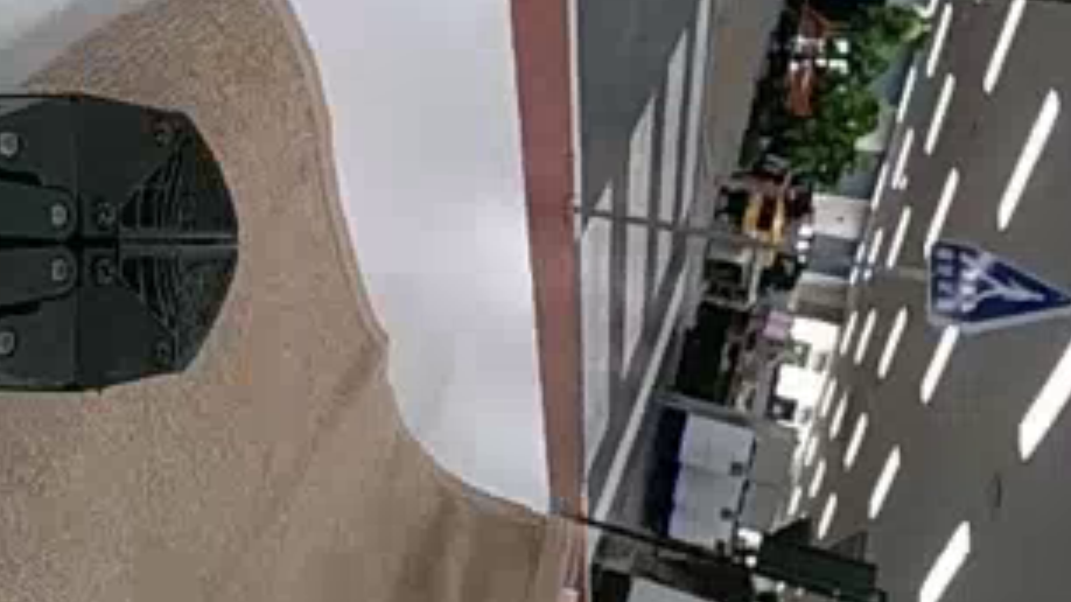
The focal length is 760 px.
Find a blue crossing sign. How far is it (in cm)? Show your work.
Position in the image: (988, 295)
Opposite edges: (929, 287), (1058, 287)
Apparent size = 1058 - 929 = 129 px
Actual size ~ 49.2 cm
Depth = focal length * actual size / apparent size = 760 * 49.2 / 129 = 289.9 cm
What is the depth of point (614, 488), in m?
6.354
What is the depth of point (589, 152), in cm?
385.5
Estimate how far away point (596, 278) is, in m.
4.473
